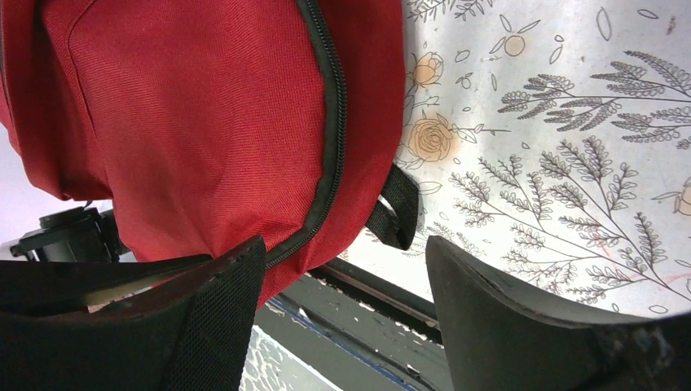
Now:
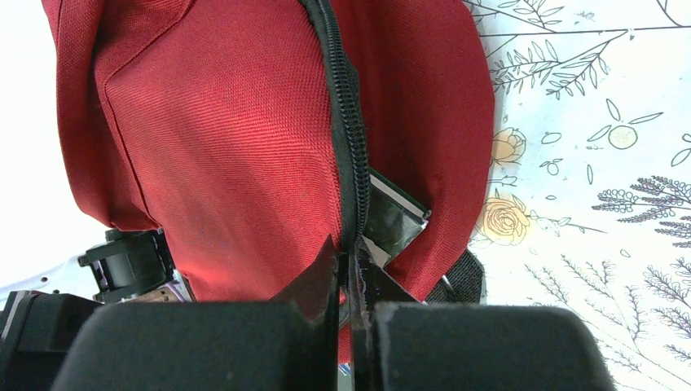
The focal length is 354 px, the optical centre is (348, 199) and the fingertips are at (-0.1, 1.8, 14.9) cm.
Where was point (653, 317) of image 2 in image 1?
[550, 196]
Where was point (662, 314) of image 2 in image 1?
[556, 192]
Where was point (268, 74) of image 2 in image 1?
out of view
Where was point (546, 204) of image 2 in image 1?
[463, 115]
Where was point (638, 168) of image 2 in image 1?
[527, 70]
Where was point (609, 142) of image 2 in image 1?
[505, 51]
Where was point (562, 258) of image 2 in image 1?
[480, 162]
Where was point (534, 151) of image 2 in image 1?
[450, 70]
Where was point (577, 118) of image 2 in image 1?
[480, 35]
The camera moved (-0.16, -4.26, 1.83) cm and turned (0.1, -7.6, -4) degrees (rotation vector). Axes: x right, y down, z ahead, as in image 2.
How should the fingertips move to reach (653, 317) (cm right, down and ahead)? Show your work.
Same point in image 1: (550, 196)
Lens distortion: small
Corrected for the turn = (550, 196) rotated by (-0.1, 7.6, 4) degrees = (617, 214)
Parallax in y = 214 - 317 = -103 px
Pixels from centre = 214 - 199 = 15 px
Depth = (focal length * move down - pixels from centre * move ahead) / parallax = (354 * (-4.26) - 15 * 1.83) / (-103) = (-1508.04 - 27.45) / (-103) = -1535.49 / (-103) = 14.9 cm
Right of the camera: about 13.0 cm
Down from the camera: about 5.1 cm
Offset = (right, down, depth) - fingertips = (13.0, 5.1, 14.9) - (-0.1, 1.8, 14.9) = (13.1, 3.3, 0.0) cm
Between the fingers? no
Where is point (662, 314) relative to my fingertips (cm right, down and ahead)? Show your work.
Same point in image 1: (556, 192)
Lens distortion: small
Corrected for the turn = (556, 192) rotated by (-0.1, 7.6, 4) degrees = (625, 210)
Parallax in y = 210 - 314 = -104 px
Pixels from centre = 210 - 199 = 11 px
Depth = (focal length * move down - pixels from centre * move ahead) / parallax = (354 * (-4.26) - 11 * 1.83) / (-104) = (-1508.04 - 20.13) / (-104) = -1528.17 / (-104) = 14.7 cm
Right of the camera: about 13.2 cm
Down from the camera: about 4.9 cm
Offset = (right, down, depth) - fingertips = (13.2, 4.9, 14.7) - (-0.1, 1.8, 14.9) = (13.3, 3.1, -0.2) cm
Between the fingers? no
